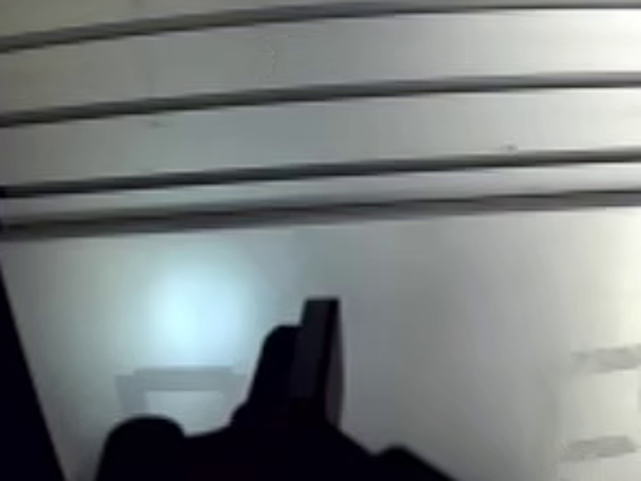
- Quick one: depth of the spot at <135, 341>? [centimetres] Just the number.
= 57.4
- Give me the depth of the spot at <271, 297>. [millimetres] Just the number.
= 551
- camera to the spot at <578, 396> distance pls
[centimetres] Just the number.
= 57.6
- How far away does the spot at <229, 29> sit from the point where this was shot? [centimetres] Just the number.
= 49.2
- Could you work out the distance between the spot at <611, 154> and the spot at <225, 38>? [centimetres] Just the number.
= 25.2
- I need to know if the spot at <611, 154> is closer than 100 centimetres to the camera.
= Yes.
